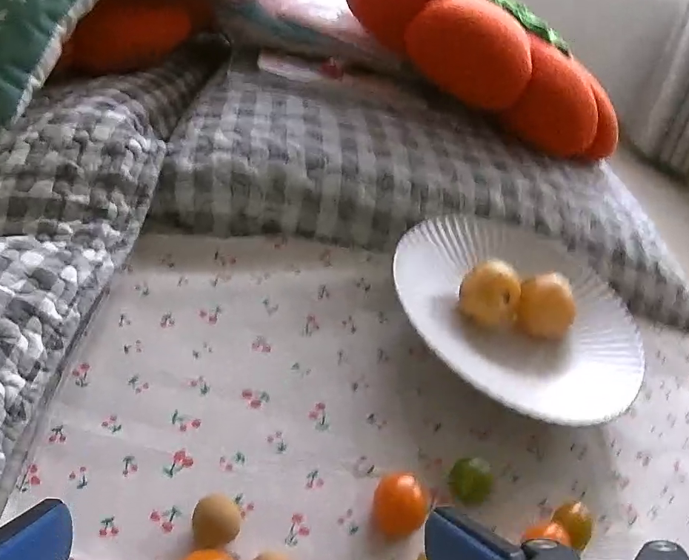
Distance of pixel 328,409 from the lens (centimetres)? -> 34.0
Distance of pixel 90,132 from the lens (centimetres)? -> 40.7
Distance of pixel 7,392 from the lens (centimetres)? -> 25.7
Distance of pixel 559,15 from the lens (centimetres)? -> 207.5
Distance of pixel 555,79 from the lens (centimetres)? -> 52.4
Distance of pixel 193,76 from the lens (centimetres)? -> 62.8
